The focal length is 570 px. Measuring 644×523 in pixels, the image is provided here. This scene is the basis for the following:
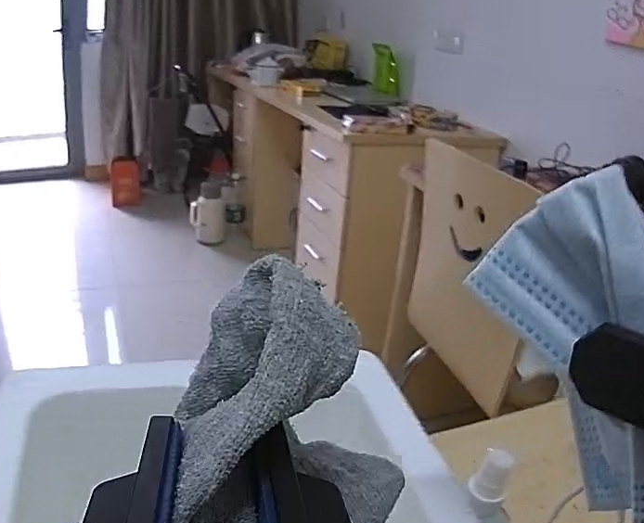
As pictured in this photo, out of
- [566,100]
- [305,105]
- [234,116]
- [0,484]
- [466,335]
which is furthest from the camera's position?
[234,116]

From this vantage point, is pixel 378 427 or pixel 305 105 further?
pixel 305 105

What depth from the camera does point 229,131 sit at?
272.8 centimetres

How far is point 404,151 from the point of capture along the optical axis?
1560mm

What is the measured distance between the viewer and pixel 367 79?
8.287ft

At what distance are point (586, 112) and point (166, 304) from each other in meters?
1.54

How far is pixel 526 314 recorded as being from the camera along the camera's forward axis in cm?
12.5

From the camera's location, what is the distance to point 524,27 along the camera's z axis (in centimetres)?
154.7

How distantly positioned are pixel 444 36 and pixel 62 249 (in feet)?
5.98

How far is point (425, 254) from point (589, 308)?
1.05 metres

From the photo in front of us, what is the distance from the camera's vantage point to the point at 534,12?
1496 millimetres

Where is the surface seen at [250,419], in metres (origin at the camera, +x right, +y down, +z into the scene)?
(-0.011, 0.026, 0.091)

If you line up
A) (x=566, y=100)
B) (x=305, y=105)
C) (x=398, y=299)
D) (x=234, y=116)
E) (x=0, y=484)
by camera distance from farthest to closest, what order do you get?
(x=234, y=116), (x=305, y=105), (x=566, y=100), (x=398, y=299), (x=0, y=484)

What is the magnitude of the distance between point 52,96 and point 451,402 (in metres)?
2.90

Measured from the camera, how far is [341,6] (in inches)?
105.50

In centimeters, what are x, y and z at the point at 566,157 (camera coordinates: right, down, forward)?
(68.6, -28.7, 146.6)

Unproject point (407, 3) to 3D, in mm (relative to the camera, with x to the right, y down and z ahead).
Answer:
(378, -1026, 2117)

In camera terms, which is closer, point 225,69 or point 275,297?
point 275,297

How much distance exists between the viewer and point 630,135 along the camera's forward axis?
49.19 inches

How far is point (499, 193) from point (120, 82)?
2.73 m

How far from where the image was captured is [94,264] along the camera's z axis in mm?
2258

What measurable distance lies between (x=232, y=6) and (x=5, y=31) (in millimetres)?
1362

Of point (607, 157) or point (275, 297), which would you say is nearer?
point (275, 297)
